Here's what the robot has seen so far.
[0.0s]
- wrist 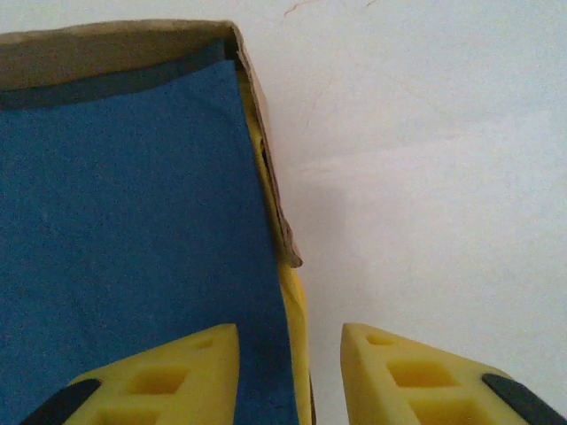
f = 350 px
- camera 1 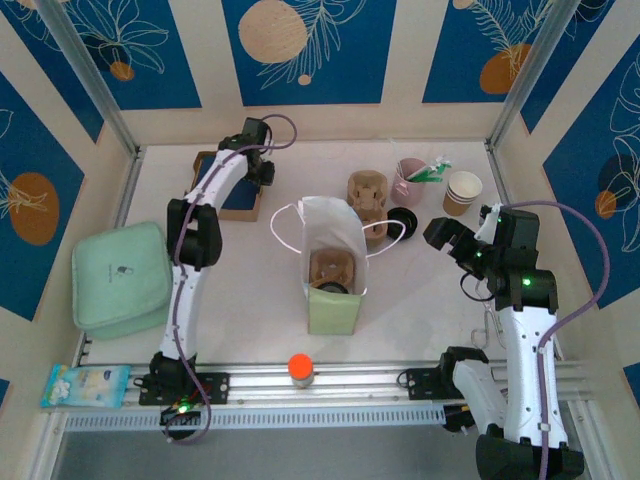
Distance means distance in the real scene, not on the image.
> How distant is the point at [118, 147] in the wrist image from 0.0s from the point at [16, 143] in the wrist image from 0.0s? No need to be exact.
approximately 3cm
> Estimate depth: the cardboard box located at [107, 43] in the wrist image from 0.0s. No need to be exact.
approximately 9cm
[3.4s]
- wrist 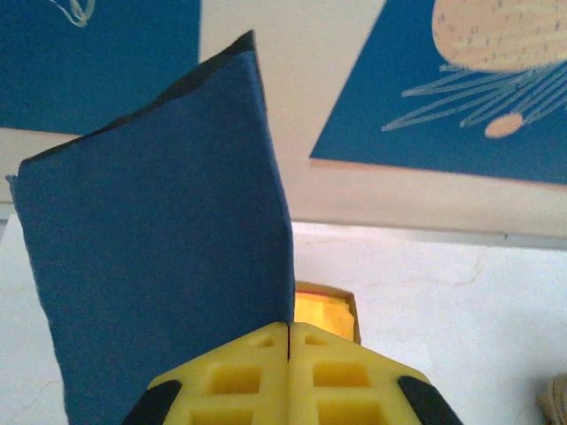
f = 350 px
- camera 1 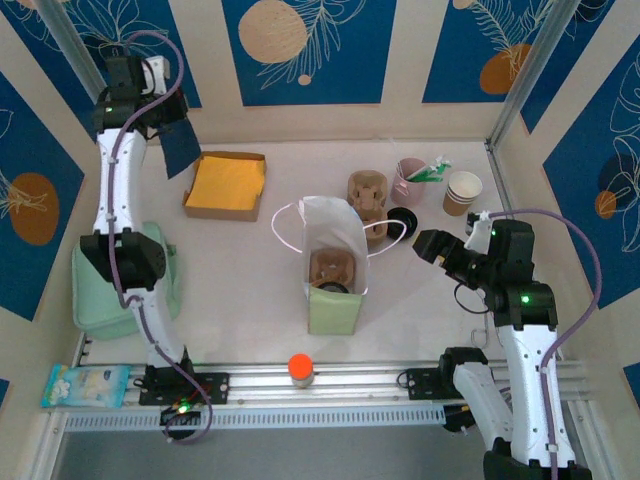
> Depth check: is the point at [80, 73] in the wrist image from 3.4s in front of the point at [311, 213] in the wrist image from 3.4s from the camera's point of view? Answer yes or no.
yes
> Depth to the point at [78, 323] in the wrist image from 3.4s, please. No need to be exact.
approximately 18cm
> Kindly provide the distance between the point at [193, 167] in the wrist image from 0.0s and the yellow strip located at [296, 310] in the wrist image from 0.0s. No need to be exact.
approximately 5cm
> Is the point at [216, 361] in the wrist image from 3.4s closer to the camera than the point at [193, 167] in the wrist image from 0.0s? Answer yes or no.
yes
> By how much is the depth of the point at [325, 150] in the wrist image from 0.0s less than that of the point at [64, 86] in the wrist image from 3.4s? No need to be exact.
15cm
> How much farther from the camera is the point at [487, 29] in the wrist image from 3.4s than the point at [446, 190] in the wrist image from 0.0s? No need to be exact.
13cm
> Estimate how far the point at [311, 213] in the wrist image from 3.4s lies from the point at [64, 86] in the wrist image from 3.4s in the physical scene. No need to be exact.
approximately 33cm
